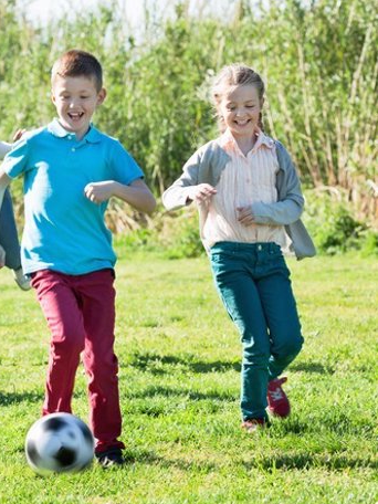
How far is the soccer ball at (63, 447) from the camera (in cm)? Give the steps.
Opposite edges: (24, 443), (94, 443)
True size: about 29.7 cm
Apparent size = 94 - 24 = 70 px
Focal length: about 1960 px
Depth = focal length * true size / apparent size = 1960 * 29.7 / 70 = 831.6 cm
